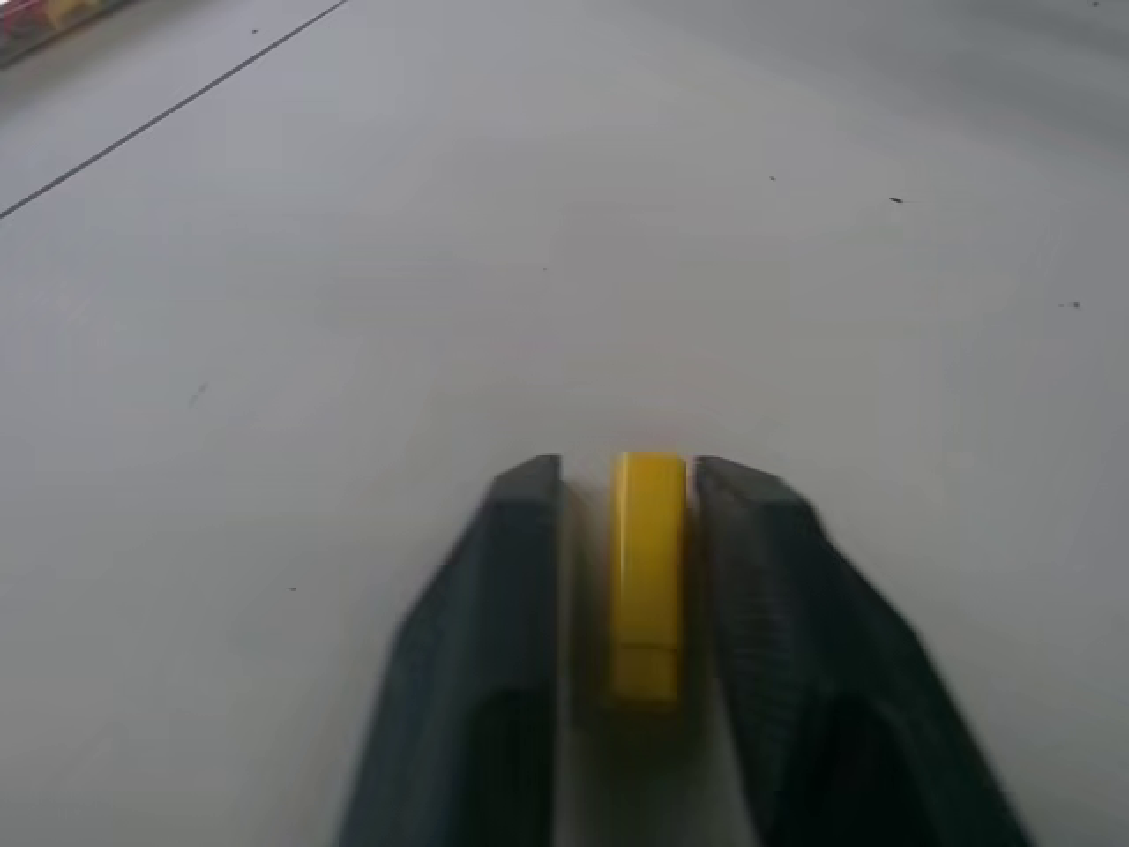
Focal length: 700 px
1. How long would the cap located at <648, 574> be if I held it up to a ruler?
0.033 m
